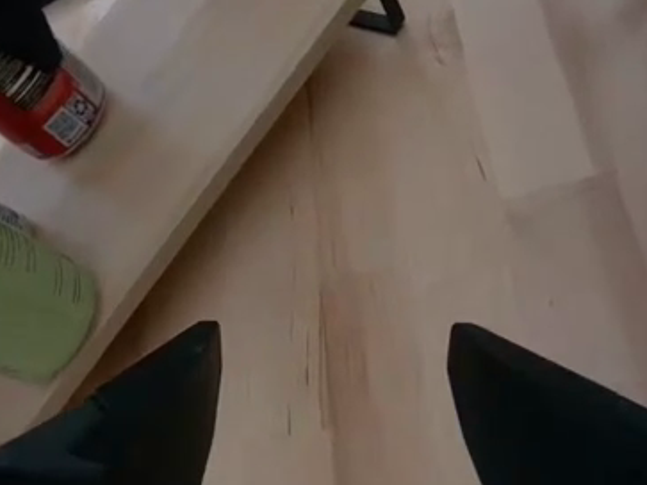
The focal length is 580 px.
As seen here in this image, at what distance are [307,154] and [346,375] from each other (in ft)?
0.426

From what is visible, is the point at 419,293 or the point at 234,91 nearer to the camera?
the point at 419,293

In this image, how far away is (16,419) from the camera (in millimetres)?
273

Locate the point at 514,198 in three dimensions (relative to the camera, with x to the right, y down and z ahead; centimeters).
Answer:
(8.5, -2.0, 26.6)

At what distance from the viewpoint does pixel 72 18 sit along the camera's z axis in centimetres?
51.6

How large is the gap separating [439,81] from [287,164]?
94 mm

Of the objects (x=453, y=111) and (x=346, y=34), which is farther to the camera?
(x=346, y=34)

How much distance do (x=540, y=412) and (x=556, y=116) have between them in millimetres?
227

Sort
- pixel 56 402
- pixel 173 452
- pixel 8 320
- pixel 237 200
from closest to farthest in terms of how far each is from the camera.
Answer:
pixel 173 452 → pixel 8 320 → pixel 56 402 → pixel 237 200

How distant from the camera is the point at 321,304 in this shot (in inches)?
11.16

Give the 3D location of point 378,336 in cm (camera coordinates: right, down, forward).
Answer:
(2.5, 4.3, 26.5)

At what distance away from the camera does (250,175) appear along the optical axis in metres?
0.340

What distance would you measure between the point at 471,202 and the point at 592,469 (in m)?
0.214

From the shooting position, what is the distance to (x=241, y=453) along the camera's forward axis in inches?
10.52

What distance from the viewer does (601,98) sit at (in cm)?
26.9

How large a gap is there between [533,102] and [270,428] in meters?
0.199

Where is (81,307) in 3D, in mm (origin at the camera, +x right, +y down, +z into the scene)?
(-116, 31, 267)

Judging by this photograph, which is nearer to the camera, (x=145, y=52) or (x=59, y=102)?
(x=59, y=102)

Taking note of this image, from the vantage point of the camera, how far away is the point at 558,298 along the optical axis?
0.786 feet

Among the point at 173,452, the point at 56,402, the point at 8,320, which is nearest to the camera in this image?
the point at 173,452

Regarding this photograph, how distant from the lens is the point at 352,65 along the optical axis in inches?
13.55

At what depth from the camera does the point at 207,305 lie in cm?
31.2

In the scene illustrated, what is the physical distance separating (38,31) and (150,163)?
0.085 m
